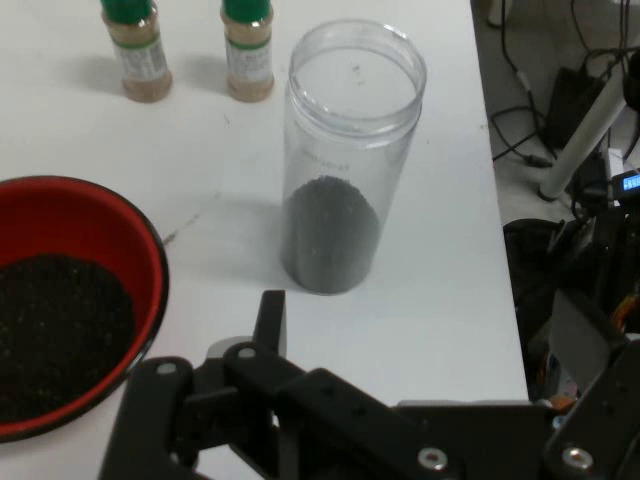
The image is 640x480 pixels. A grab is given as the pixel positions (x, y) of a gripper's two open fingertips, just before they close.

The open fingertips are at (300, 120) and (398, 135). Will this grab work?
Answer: No

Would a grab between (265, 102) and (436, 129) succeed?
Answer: Yes

